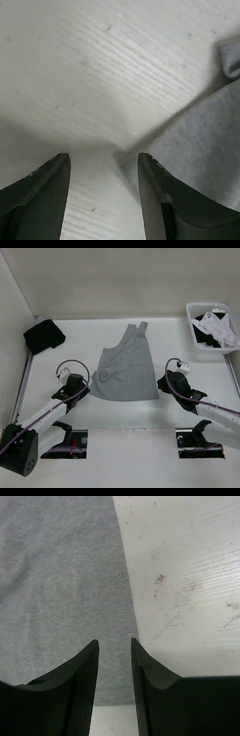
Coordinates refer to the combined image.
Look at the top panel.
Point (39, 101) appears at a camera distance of fourteen centimetres.
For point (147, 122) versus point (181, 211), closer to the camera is point (181, 211).
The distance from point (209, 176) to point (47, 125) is eleven centimetres.
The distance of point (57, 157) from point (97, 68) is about five centimetres.
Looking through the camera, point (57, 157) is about fourteen centimetres away.
